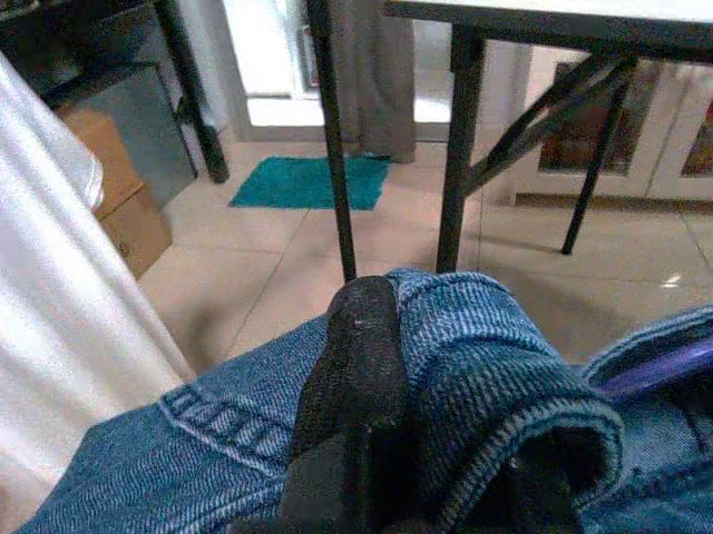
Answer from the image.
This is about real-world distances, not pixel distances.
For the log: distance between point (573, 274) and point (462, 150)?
That's roughly 0.666 meters.
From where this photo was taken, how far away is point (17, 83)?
That's 0.416 meters.
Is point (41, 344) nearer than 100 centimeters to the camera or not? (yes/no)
yes
